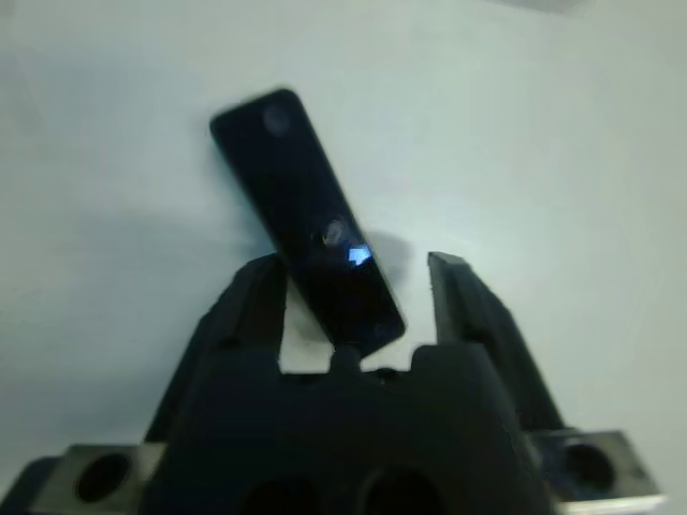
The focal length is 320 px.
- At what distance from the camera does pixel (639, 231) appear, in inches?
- About 6.2 in.
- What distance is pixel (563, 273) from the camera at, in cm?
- The camera is 15.3 cm from pixel (563, 273).
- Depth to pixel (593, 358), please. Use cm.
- Its depth is about 17.0 cm.
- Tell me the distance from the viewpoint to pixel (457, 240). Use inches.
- I'd estimate 5.4 in.
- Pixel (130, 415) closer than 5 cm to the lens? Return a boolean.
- False
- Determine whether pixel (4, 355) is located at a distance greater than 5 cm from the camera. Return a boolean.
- True
